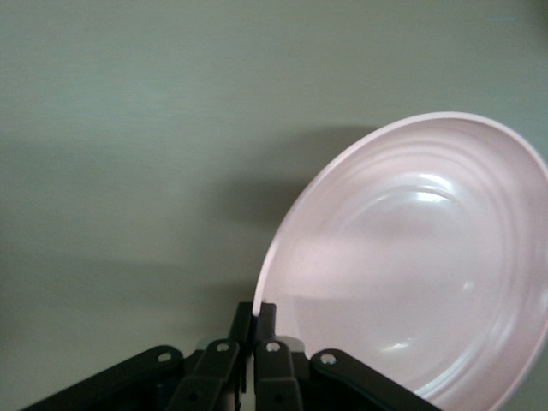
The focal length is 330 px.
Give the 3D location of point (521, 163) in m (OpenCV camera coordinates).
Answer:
(0.129, -0.024, 0.173)

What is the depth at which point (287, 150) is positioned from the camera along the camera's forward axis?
20.9 centimetres

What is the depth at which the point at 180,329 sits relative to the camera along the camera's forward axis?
225 mm

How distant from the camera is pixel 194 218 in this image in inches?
8.42

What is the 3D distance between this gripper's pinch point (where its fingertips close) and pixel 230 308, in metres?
0.063

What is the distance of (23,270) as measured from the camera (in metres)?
0.217

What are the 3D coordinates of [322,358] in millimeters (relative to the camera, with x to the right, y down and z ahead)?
(15, 51, 112)

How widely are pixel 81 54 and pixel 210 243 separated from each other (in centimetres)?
13.8

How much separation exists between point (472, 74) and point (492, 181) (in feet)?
0.238

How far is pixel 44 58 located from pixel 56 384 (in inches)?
8.48

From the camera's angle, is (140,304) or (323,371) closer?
(323,371)

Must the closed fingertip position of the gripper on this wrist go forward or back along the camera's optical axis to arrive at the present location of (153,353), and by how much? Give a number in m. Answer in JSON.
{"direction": "back", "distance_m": 0.051}

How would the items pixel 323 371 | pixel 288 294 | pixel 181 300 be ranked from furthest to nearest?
1. pixel 181 300
2. pixel 288 294
3. pixel 323 371

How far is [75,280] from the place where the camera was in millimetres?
219

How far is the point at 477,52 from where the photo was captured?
0.666 ft

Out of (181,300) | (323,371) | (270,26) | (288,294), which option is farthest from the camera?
(181,300)

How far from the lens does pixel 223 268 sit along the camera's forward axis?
219mm

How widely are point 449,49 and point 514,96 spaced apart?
5.1 centimetres

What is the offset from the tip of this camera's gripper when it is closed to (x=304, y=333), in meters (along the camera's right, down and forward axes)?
(0.026, 0.006, 0.019)

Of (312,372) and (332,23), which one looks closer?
(312,372)

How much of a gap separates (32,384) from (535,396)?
0.359m

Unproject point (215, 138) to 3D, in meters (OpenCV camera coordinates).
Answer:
(-0.038, -0.044, 0.207)

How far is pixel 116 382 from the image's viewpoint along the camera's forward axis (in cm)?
9.9

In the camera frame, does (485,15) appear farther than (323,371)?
Yes

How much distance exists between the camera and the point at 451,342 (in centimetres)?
20.5

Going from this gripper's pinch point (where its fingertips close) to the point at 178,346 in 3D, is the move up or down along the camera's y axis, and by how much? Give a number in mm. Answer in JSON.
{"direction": "down", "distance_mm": 32}

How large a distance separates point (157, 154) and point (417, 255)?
0.170 meters
